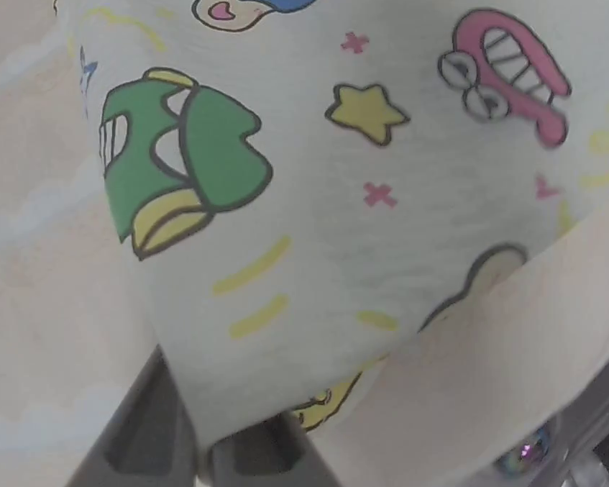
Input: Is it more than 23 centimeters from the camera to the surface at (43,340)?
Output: no
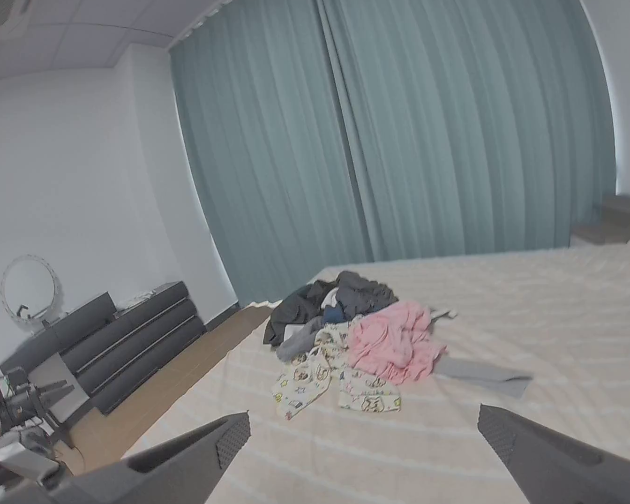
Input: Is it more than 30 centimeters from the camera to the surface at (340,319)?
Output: yes
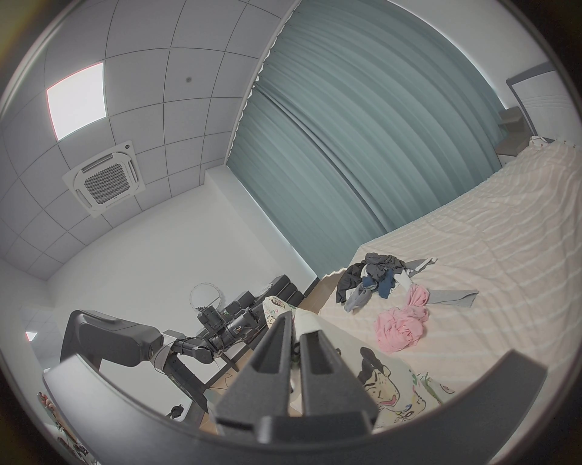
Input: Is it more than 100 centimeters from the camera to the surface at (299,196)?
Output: yes
